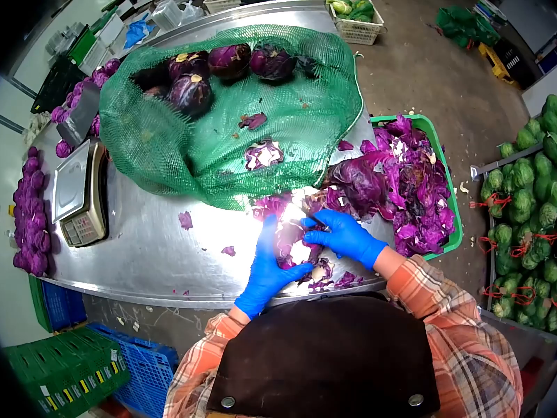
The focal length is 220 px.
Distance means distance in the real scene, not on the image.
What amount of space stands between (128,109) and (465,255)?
1.833m

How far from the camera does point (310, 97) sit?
20.57 inches

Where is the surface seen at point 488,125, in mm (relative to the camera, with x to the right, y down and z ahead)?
(1903, -788, 1134)

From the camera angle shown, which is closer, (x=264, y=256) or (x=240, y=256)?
(x=264, y=256)

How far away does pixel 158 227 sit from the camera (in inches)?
20.96

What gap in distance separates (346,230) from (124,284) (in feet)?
2.071

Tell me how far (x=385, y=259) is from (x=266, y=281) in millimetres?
202

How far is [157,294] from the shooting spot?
49.4 centimetres

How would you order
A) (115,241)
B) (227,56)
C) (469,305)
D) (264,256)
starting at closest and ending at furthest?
1. (469,305)
2. (264,256)
3. (227,56)
4. (115,241)

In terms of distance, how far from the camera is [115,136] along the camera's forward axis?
0.381m

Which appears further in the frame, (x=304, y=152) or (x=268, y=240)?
(x=304, y=152)

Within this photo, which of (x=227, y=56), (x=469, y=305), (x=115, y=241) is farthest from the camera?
(x=115, y=241)

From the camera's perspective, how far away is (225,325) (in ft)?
1.024

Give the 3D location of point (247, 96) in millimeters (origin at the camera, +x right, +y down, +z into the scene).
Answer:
(-94, -313, 541)

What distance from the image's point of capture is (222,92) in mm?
558

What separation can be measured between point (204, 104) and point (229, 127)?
103mm

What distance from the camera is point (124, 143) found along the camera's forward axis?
380 mm

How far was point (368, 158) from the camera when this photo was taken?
1.591ft

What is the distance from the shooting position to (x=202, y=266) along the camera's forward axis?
504 mm

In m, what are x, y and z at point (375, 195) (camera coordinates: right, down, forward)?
(0.214, -0.029, 0.440)

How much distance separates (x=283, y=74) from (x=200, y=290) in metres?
0.606

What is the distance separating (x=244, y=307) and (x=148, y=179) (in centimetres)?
33.0

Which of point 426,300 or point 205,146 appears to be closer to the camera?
point 426,300
